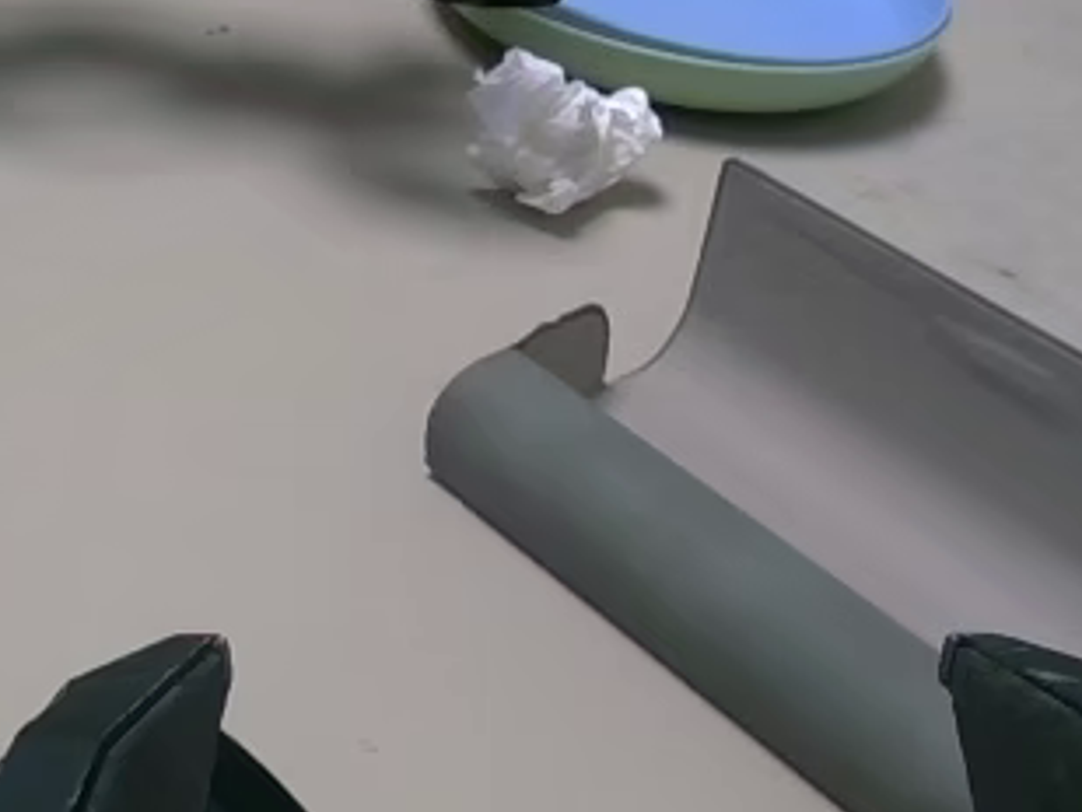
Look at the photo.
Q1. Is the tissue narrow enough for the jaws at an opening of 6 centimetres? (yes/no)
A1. Yes.

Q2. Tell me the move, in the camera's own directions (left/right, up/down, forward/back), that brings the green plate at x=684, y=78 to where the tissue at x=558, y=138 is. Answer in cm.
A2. 4.2 to the left, 3.2 down, 4.5 back

